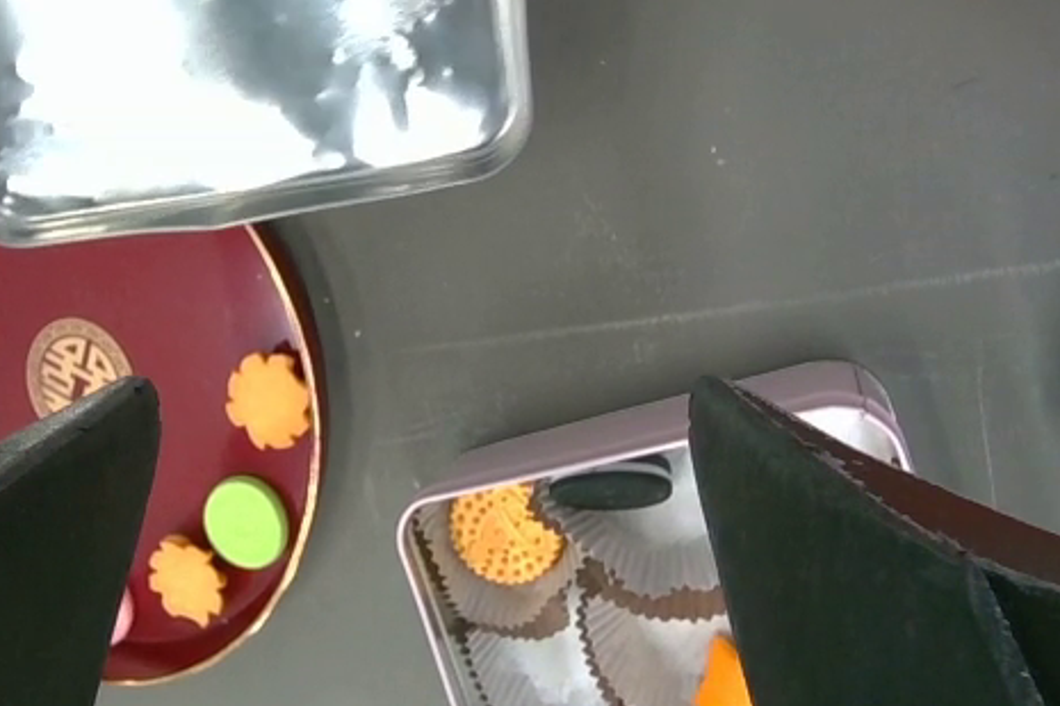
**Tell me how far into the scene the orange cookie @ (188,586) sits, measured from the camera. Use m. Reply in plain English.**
Along the camera's viewing axis, the orange cookie @ (188,586) is 0.435m out.

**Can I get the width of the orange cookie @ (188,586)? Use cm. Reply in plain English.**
The span of the orange cookie @ (188,586) from edge to edge is 4.4cm.

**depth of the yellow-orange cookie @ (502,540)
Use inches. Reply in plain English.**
From the viewpoint of this photo, the yellow-orange cookie @ (502,540) is 14.5in away.

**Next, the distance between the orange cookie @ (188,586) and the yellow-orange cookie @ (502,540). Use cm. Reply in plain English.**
Measured point to point, the orange cookie @ (188,586) and the yellow-orange cookie @ (502,540) are 17.0cm apart.

